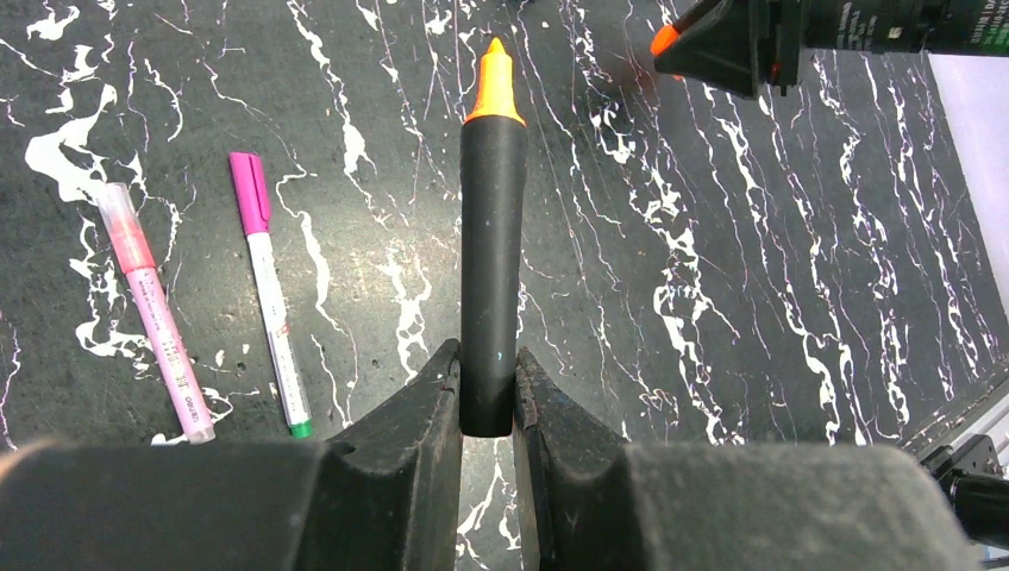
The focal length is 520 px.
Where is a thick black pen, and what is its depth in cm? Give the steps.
Location: (492, 157)
Opposite edges: (462, 236), (520, 238)
Span in pixels = √((520 − 462)² + (238 − 236)²) = 58 px
Actual span ≈ 1.4 cm
Distance = focal length × actual span ÷ span in pixels = 520 × 1.4 ÷ 58 = 12.6 cm
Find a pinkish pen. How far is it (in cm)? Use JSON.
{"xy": [113, 201], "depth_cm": 22.0}
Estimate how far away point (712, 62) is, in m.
0.338
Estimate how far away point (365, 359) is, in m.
0.269
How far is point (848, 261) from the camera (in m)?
0.482
